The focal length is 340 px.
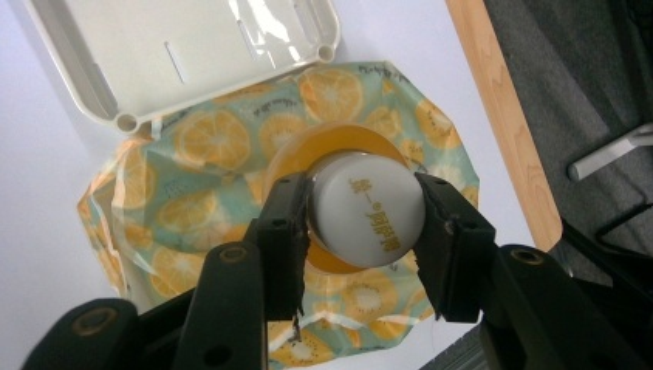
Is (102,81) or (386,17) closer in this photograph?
(102,81)

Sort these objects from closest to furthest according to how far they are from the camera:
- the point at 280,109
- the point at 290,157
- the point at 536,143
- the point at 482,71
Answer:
the point at 290,157
the point at 280,109
the point at 482,71
the point at 536,143

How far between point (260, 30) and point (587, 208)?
4.803ft

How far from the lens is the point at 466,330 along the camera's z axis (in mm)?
375

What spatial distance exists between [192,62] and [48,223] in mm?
165

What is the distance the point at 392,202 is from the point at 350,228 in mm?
13

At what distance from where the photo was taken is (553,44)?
121.4 cm

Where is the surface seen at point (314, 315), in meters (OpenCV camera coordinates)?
(-0.008, 0.094, 0.243)

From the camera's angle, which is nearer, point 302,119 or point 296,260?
point 296,260

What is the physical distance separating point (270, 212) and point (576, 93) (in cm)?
154.9

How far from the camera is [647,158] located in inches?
54.68

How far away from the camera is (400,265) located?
0.246 meters

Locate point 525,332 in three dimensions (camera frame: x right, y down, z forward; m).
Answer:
(0.033, 0.025, 0.056)

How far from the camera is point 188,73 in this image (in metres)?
0.278

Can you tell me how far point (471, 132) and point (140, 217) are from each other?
33.2 cm

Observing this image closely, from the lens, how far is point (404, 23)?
13.51 inches

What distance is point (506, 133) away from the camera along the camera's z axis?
411mm

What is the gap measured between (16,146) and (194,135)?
146 millimetres

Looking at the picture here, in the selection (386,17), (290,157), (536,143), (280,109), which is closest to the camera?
(290,157)

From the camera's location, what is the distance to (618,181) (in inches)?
52.62

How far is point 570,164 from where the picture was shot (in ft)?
4.005

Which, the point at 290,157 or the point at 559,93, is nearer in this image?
the point at 290,157

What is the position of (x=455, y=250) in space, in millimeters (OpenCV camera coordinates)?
(29, 15, 76)
